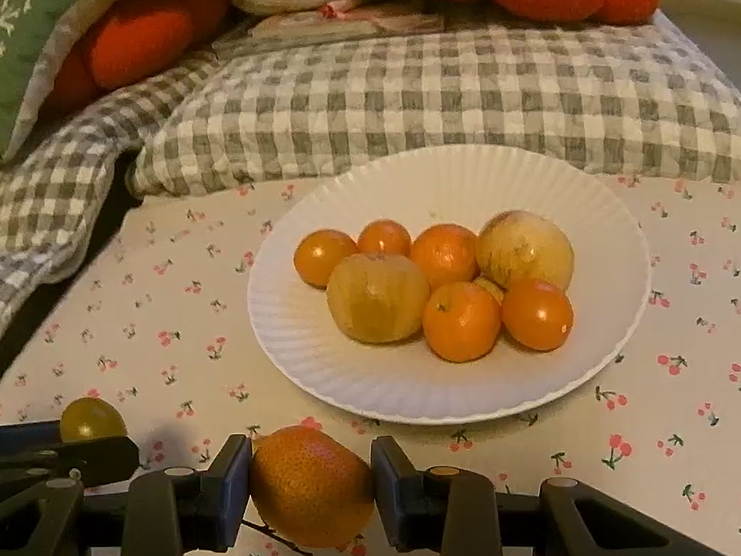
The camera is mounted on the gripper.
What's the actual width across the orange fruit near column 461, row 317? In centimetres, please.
Around 3.6 centimetres, I'd say.
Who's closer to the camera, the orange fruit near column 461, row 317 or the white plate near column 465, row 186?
That would be the orange fruit.
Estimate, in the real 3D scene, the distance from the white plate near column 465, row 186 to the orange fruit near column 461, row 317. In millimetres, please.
Roughly 128 millimetres in a straight line.
